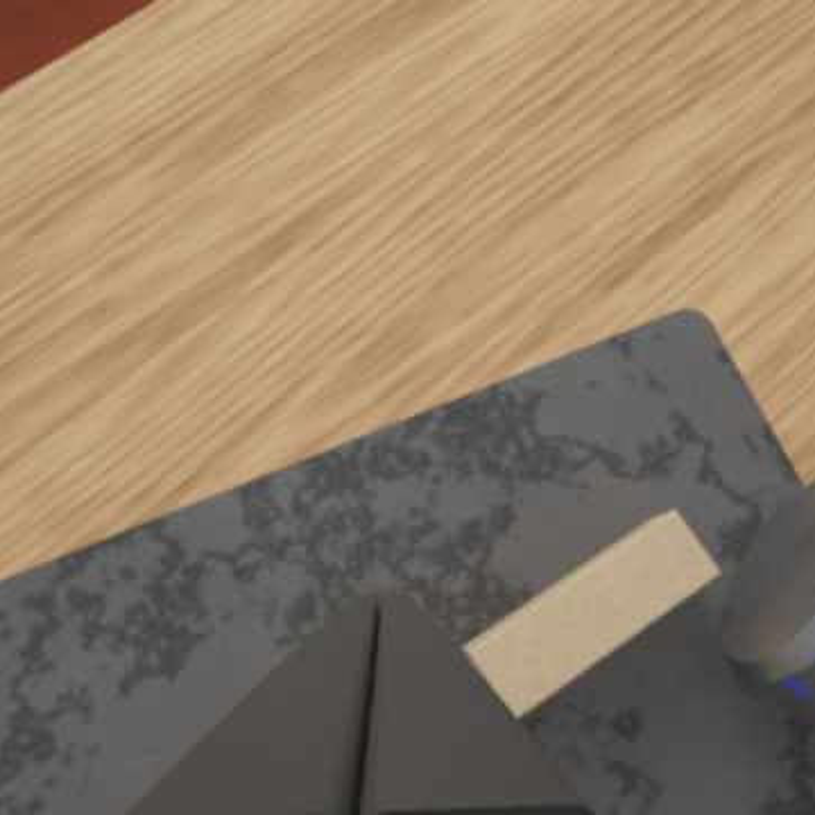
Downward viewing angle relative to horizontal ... 74 degrees
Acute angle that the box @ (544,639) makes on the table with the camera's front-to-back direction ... 58 degrees
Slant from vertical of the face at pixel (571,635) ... 90 degrees
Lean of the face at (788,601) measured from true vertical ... 0 degrees
